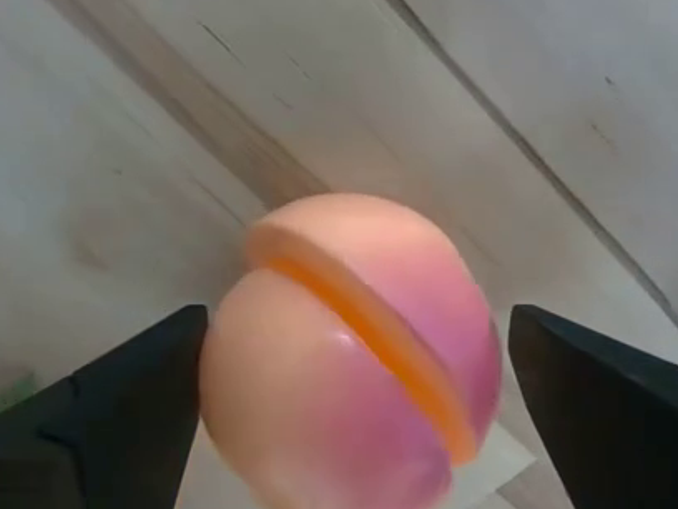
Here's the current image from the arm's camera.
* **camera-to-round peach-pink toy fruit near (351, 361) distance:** 9cm.
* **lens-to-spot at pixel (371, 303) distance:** 9cm.
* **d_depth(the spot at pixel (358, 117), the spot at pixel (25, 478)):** 6cm.
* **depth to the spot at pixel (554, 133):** 11cm.
